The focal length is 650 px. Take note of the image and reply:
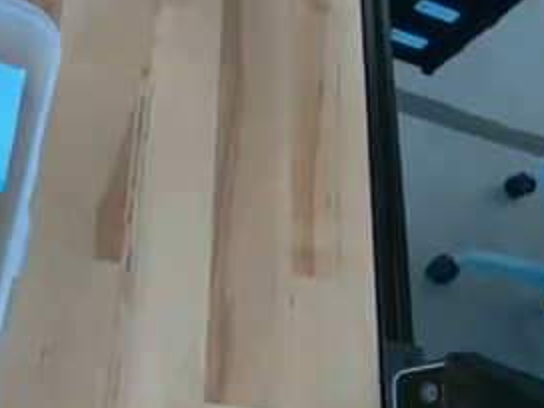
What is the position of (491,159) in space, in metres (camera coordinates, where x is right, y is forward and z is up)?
(0.576, 1.883, 0.114)

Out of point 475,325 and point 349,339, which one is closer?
point 349,339

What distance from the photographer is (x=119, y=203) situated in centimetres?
29.9

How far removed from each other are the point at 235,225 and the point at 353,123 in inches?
4.38

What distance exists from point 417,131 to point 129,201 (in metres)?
1.554

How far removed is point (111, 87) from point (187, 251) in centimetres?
9.2

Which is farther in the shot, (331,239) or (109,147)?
(331,239)

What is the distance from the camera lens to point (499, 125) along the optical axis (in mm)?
1962

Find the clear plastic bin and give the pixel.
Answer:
(27, 145)

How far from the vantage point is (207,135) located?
34.0cm

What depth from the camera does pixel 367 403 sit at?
32.2cm

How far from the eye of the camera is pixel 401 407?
0.309m

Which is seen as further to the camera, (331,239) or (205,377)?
(331,239)

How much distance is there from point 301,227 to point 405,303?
7.0 centimetres

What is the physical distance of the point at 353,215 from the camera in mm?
368

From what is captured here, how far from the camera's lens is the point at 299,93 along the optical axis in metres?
0.385

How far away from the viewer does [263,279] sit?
32.1cm

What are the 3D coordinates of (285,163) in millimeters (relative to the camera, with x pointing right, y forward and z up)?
(6, 358, 21)
